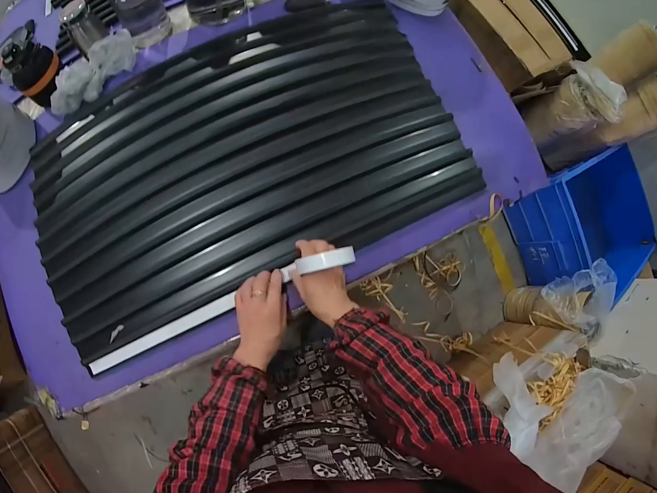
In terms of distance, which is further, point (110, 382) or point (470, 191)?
point (470, 191)

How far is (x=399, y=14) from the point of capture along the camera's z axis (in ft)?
1.894

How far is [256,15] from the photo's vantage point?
0.534 m

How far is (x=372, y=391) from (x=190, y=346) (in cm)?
29.7

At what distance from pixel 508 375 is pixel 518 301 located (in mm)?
582

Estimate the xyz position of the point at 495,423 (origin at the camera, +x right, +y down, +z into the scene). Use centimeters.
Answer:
(17.5, 17.7, 26.7)

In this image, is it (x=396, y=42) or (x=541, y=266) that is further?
(x=541, y=266)

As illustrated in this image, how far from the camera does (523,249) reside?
1.371 m

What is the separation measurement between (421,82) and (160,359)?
0.689 metres

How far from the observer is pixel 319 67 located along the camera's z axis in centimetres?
53.2

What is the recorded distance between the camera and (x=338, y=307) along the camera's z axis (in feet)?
1.411

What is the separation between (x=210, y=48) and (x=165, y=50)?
0.100 metres

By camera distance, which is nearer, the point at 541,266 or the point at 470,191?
the point at 470,191

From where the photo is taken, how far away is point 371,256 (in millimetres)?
527

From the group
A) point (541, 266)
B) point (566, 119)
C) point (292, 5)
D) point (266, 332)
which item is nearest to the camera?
point (266, 332)

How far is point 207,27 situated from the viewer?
20.73 inches

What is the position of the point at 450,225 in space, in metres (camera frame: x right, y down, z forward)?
(0.222, -0.041, 0.568)

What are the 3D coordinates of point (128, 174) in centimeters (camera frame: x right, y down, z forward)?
(-33.3, -12.6, 46.5)

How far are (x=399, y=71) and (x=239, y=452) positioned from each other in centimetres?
67.4

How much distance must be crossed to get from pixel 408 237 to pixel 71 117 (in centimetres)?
69.7

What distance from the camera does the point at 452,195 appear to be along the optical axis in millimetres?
557

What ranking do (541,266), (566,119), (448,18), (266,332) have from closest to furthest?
(266,332), (448,18), (566,119), (541,266)

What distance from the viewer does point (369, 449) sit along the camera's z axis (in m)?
0.259
